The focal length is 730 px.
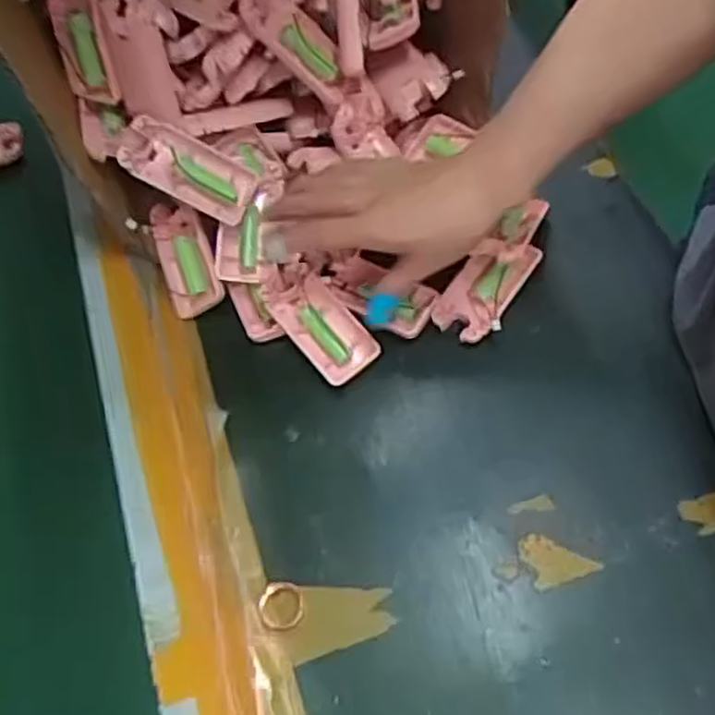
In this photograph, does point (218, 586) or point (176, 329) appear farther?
point (176, 329)

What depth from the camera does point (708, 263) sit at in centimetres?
47.5

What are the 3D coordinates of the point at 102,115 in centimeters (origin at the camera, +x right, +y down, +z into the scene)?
(-19.0, -18.0, 54.4)

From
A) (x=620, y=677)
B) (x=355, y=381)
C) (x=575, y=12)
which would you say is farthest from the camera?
(x=355, y=381)

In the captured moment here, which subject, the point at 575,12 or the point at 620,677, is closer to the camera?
the point at 575,12

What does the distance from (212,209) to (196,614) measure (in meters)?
0.28

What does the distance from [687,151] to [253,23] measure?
522 mm

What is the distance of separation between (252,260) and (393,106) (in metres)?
0.16

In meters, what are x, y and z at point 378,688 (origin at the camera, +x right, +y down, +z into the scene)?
(0.012, 0.194, 0.429)

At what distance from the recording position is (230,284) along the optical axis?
54.7 centimetres

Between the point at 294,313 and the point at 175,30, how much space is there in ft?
0.69

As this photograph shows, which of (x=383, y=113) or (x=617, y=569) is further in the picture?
(x=383, y=113)

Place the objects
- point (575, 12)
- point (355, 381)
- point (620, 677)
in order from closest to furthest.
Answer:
1. point (575, 12)
2. point (620, 677)
3. point (355, 381)

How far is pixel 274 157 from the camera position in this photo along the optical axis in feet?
1.89

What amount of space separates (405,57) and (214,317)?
241 mm

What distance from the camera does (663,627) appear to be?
429 millimetres

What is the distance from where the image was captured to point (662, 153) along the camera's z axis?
795 millimetres

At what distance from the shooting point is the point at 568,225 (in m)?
0.56

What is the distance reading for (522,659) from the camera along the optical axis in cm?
43.1

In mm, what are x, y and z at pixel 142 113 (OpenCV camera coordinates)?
(-156, -178, 532)

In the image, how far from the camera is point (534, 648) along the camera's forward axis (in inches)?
17.01

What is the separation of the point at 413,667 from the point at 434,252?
0.834 ft

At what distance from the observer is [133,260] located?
21.82 inches
